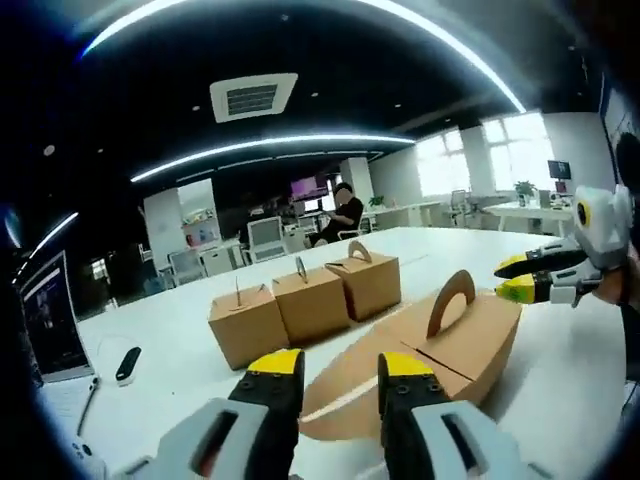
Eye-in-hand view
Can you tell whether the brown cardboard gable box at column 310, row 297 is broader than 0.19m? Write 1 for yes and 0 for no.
0
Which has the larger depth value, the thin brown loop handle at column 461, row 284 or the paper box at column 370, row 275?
paper box
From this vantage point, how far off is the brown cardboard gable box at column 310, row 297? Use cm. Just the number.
28.7
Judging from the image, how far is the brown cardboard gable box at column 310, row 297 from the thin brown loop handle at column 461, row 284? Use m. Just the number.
0.199
